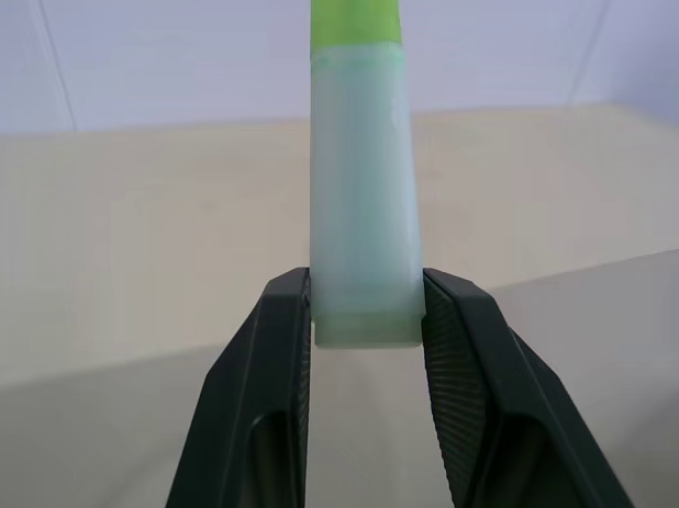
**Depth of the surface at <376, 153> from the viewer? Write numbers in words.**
Nine centimetres

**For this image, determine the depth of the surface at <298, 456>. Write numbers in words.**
Six centimetres

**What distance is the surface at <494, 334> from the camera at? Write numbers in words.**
Seven centimetres

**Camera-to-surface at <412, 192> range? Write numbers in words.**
Ten centimetres

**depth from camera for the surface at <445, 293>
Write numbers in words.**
Eight centimetres

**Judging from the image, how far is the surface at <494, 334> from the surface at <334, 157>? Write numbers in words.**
Five centimetres

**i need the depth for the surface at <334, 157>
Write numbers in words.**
Ten centimetres

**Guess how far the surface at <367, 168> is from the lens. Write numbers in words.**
Nine centimetres

